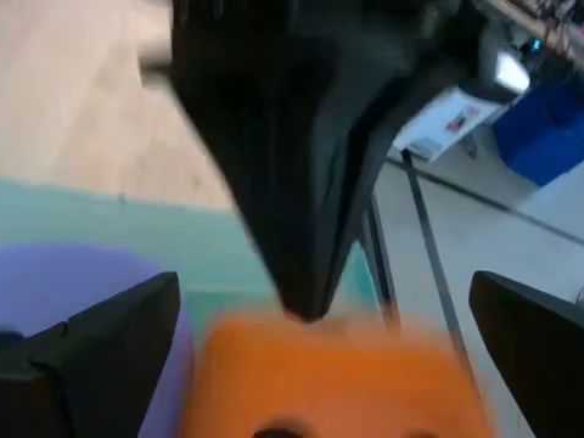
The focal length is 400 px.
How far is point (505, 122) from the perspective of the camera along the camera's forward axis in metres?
3.210

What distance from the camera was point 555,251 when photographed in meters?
2.504

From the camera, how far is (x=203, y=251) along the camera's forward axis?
241mm

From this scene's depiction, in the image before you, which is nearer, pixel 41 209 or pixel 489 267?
pixel 41 209

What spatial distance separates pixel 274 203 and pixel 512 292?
0.061 meters

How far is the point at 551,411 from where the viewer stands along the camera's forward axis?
7.8cm

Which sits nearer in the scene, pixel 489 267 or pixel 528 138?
pixel 489 267

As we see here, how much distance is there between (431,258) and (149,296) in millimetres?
1929

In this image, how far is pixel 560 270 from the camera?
238.4cm

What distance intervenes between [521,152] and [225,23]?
3.375 m

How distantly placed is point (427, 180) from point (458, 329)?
0.920 m

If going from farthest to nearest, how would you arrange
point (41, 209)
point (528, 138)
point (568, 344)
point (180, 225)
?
point (528, 138) > point (180, 225) > point (41, 209) > point (568, 344)

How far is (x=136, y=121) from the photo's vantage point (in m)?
0.277

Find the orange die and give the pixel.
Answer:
(333,372)

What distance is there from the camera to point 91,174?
0.235m

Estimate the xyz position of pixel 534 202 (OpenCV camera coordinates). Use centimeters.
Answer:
(172.0, -11.6, 280.2)

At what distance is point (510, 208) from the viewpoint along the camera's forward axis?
2.559 metres

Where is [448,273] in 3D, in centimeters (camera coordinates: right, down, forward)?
(72.7, 25.3, 183.8)
